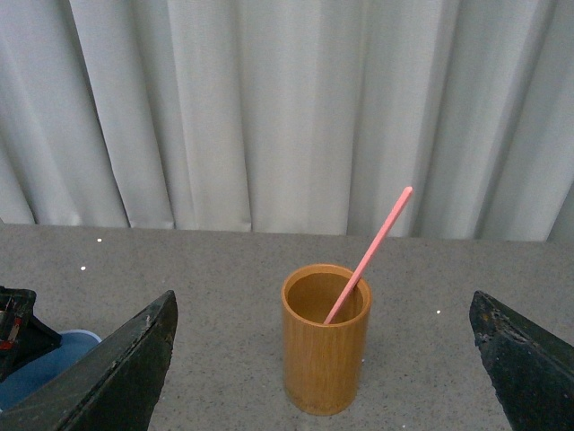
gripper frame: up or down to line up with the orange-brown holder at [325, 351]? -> down
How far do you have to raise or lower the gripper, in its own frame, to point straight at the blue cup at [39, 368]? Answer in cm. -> down 20.4 centimeters
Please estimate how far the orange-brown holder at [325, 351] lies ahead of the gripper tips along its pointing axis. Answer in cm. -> approx. 13.1 centimeters
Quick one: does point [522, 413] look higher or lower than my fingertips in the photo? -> lower
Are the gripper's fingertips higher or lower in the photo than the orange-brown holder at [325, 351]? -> higher
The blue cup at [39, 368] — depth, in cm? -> approx. 31.7 centimeters
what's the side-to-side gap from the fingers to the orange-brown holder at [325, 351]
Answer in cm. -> right 2.4 centimeters
